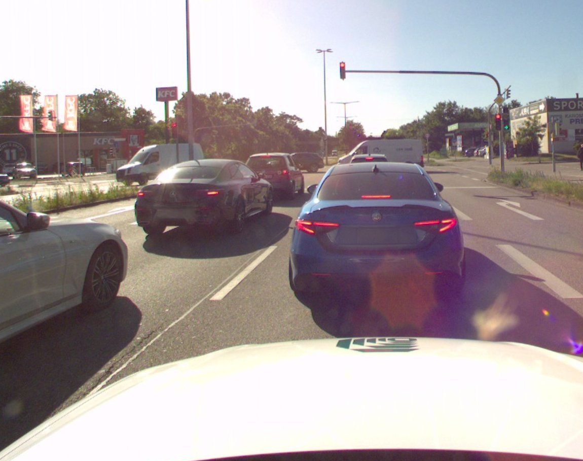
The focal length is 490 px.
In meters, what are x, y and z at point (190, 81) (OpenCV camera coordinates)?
(-5.14, -7.84, 26.36)

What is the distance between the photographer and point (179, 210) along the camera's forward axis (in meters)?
9.28

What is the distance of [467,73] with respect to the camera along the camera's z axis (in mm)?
22748

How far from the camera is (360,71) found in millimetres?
23671

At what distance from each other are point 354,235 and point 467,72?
2119 cm

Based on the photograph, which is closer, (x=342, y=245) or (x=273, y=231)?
(x=342, y=245)

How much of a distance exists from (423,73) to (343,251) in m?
21.0

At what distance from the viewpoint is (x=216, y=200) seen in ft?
29.9

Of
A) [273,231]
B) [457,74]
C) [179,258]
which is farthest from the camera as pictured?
[457,74]

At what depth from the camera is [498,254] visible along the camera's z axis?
7.03 m

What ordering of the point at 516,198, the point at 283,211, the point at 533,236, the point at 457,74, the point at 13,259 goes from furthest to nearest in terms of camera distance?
the point at 457,74
the point at 516,198
the point at 283,211
the point at 533,236
the point at 13,259

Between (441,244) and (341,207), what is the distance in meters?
1.02

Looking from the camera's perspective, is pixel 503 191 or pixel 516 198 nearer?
pixel 516 198

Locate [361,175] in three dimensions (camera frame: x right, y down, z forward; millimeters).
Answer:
(753, -565, 5040)

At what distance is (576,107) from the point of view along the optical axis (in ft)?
160

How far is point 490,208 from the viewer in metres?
12.6

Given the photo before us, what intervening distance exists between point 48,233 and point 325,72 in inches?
2308

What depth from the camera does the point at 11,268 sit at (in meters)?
4.15

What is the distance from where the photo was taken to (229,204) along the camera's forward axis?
30.0ft

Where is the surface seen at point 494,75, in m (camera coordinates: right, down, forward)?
(10.17, -7.52, 22.49)

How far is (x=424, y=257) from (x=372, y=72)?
68.2 ft

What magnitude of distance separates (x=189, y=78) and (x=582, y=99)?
1738 inches

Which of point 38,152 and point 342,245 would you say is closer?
point 342,245
